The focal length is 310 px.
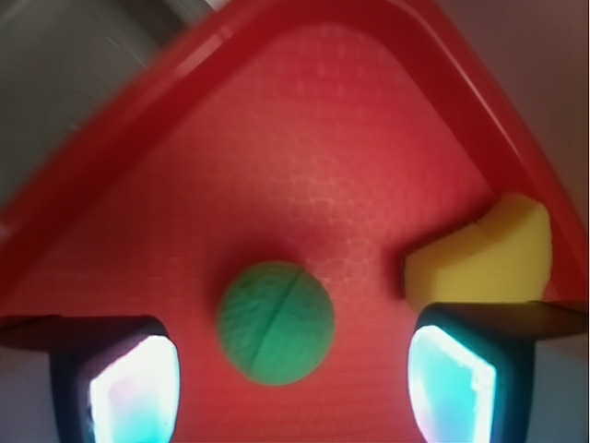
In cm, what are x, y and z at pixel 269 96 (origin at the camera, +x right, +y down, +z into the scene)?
(-0.4, -5.2, 12.2)

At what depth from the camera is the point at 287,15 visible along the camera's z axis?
11.5 centimetres

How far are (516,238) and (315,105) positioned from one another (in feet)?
0.33

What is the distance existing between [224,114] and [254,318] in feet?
0.26

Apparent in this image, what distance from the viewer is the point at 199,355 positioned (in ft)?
0.43

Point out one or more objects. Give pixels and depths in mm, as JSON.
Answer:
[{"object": "yellow foam sponge", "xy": [484, 258], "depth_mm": 118}]

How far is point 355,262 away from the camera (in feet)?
0.44

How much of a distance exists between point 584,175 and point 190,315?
21.1cm

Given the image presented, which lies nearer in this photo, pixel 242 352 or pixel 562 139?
pixel 242 352

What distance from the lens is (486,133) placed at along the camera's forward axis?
0.414ft

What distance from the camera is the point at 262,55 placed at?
119 millimetres

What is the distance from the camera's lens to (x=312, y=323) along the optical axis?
104 millimetres

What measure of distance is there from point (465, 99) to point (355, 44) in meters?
0.05

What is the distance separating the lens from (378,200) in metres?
0.13

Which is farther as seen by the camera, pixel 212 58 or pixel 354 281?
pixel 354 281

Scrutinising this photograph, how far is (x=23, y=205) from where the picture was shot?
102 mm

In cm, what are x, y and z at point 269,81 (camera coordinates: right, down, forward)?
(-0.4, -5.8, 12.2)
